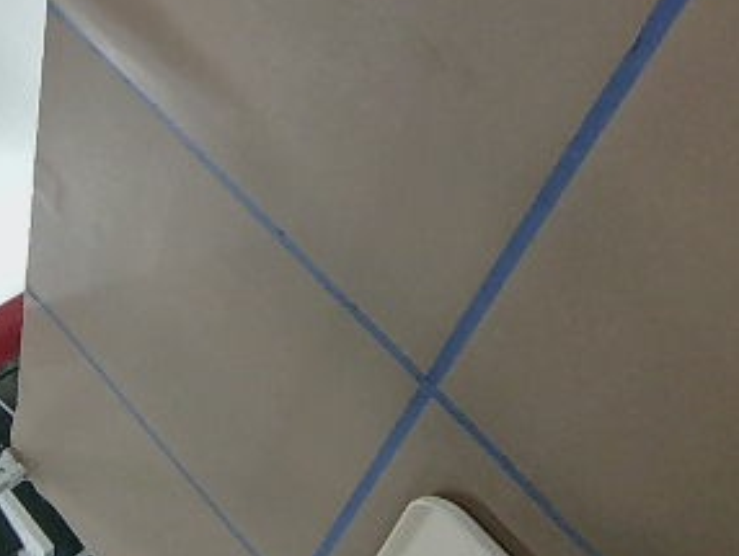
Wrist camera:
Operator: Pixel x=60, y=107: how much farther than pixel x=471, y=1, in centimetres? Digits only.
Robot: 36.3
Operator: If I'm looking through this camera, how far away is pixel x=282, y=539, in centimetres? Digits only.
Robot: 103.7
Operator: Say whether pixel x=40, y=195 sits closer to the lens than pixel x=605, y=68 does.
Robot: no
